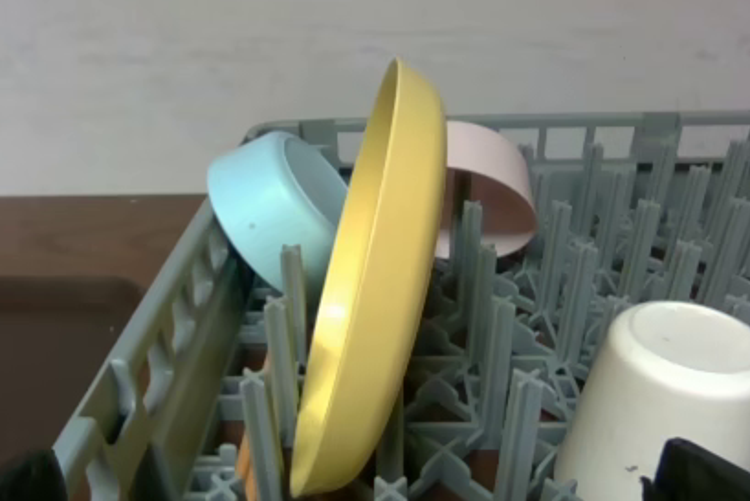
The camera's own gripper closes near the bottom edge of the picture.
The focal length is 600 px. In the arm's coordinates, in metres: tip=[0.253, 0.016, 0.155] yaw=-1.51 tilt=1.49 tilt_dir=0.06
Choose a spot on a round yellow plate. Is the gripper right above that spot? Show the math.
Round yellow plate: pixel (386, 233)
Spot straight below the gripper: below the image
Error right in the image ≈ 0.012 m
Error up in the image ≈ 0.093 m
Image right, in the arm's axes = (cos(yaw), sin(yaw)) = (cos(-1.51), sin(-1.51)) = (0.061, -0.998)
Image up, in the arm's axes = (-sin(yaw), cos(yaw)) = (0.998, 0.061)
Move = error right × image right + error up × image up = 0.012 × (0.061, -0.998) + 0.093 × (0.998, 0.061) = (0.094, -0.006) m
Target = tip + move = (0.253, 0.016) + (0.094, -0.006) = (0.347, 0.010) m
Length of the move = √(0.094² + (-0.006)²) = 0.094 m
Lined up (within 0.02 m)? 0.094 ≥ 0.02, so no
